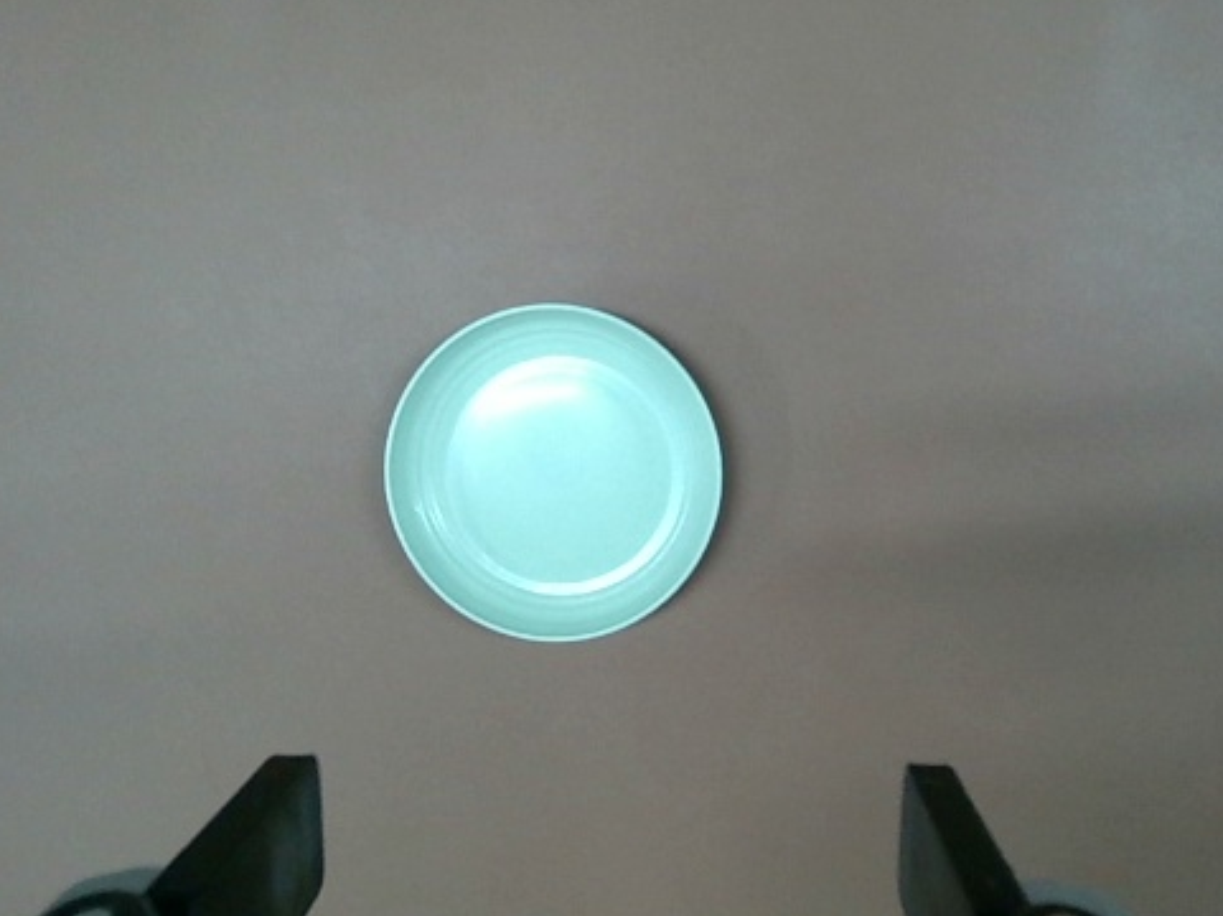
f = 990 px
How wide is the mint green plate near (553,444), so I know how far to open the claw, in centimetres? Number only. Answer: 19.9
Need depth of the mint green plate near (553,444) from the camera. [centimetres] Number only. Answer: 59.7
